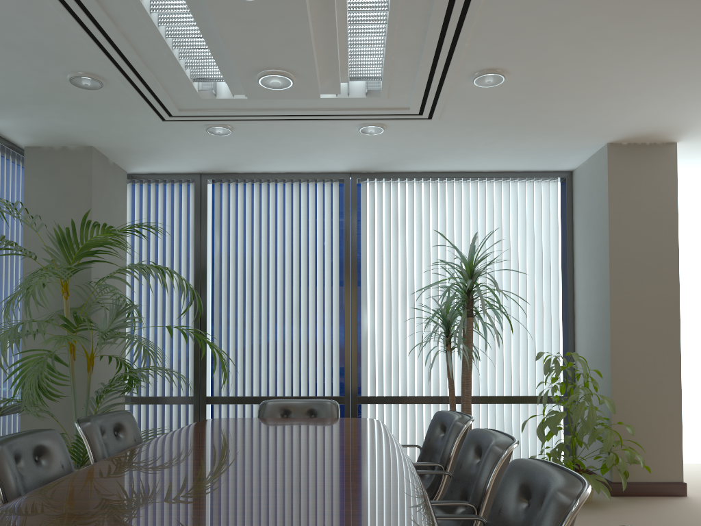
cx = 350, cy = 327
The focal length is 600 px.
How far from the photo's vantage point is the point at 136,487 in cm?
229

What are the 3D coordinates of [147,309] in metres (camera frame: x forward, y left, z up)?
(6.24, 2.10, 0.19)

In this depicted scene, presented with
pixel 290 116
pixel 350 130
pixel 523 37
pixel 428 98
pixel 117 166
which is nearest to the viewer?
pixel 523 37

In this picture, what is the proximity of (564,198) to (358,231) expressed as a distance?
6.96 ft

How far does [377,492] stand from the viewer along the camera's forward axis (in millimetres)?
2206

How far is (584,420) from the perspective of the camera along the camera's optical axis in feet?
15.6

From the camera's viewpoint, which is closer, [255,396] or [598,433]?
[598,433]

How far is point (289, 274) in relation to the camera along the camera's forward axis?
6.18m

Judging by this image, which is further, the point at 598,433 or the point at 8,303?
the point at 598,433

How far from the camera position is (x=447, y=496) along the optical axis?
3.13 metres

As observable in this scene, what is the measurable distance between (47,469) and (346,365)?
133 inches

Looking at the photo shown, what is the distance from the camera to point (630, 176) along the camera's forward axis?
5.23 meters

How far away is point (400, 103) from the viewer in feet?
14.4

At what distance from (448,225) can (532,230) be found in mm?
857

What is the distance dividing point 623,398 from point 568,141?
225 centimetres

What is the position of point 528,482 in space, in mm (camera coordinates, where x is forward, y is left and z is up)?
(2166, -640, -557)

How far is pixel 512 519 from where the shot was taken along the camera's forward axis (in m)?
2.19

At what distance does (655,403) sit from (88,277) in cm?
501

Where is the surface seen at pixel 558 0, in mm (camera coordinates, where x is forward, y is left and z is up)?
(3071, -1061, 1662)

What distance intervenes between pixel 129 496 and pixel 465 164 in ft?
15.4

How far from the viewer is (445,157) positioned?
5.62m

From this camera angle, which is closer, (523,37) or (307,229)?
(523,37)

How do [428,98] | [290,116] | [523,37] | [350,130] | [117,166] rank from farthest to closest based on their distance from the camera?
[117,166] → [350,130] → [290,116] → [428,98] → [523,37]
